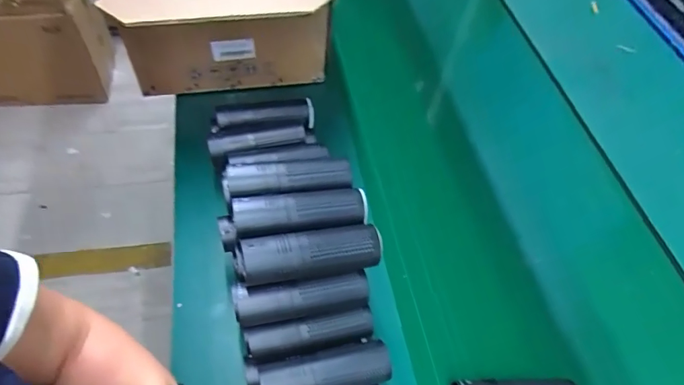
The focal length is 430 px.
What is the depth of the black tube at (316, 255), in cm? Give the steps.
Opposite edges: (234, 265), (380, 246)
Actual size ≈ 17.6 cm
Size in the image = √((380 - 234)² + (265 - 246)²) = 147 px
Distance from the camera = focal length × actual size / size in the image = 430 × 17.6 / 147 = 51.5 cm
